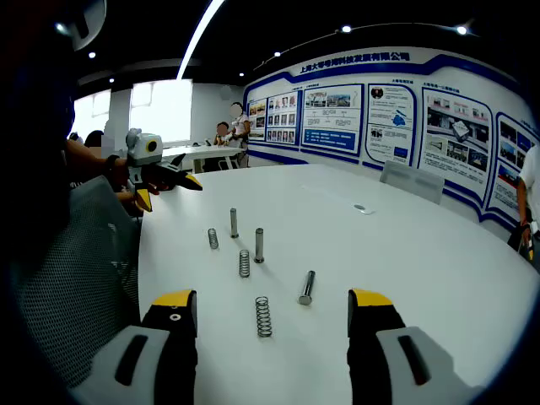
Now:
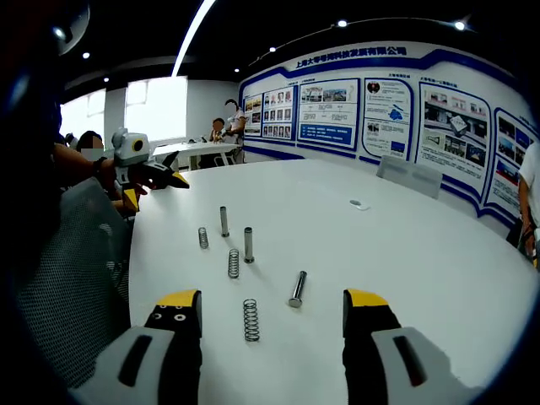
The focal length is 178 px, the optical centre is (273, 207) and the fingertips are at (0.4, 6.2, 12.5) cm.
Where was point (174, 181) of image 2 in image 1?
[186, 183]
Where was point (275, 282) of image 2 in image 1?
[284, 281]
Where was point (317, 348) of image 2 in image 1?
[325, 344]
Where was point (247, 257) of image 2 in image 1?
[257, 257]
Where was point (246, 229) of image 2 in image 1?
[258, 229]
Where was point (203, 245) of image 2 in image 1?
[213, 246]
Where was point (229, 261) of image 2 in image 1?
[239, 261]
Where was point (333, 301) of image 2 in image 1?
[338, 301]
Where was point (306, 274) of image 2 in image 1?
[315, 274]
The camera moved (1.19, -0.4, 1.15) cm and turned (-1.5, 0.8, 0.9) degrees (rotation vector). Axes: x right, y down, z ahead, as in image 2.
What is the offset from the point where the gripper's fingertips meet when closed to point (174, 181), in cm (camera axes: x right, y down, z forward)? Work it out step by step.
Same point in image 1: (186, 183)
Lens distortion: too large to triangulate
Depth ≈ 28.5 cm
Right of the camera ≈ -18.0 cm
Down from the camera ≈ -4.7 cm
Offset = (right, down, depth) − fingertips = (-18.0, -4.7, 28.5) − (0.4, 6.2, 12.5) = (-18.4, -10.9, 16.0) cm
Would the fingertips close on that exact spot? no
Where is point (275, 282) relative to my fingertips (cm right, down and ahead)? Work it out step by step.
Same point in image 1: (284, 281)
Lens distortion: small
Without the rotation = (284, 281) rotated by (1.5, -0.8, -0.9) degrees = (283, 275)
Shift in x = 283 − 275 = 8 px, too small to triangulate
Depth ≈ 23.3 cm
Right of the camera ≈ 0.3 cm
Down from the camera ≈ 10.4 cm
Offset = (right, down, depth) − fingertips = (0.3, 10.4, 23.3) − (0.4, 6.2, 12.5) = (-0.1, 4.2, 10.8) cm
Would the fingertips close on that exact spot? no
